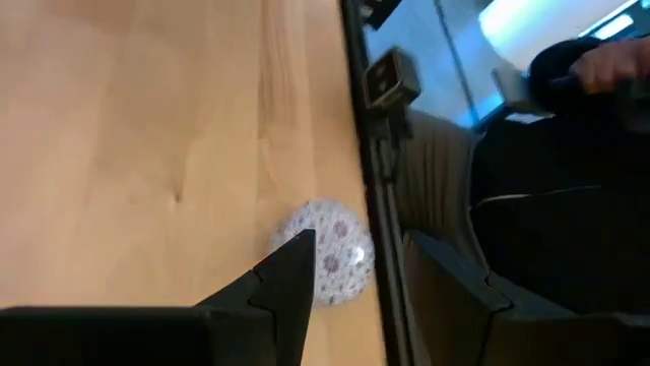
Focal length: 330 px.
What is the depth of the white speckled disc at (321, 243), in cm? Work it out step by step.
True size ≈ 6.2 cm
Edge pixels: (297, 210), (359, 293)
Size in pixels = √((359 − 297)² + (293 − 210)²) = 104 px
Distance from the camera = focal length × true size / size in pixels = 330 × 6.2 / 104 = 19.7 cm
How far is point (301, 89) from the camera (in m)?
0.291
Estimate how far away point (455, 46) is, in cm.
259.3
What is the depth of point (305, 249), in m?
0.088
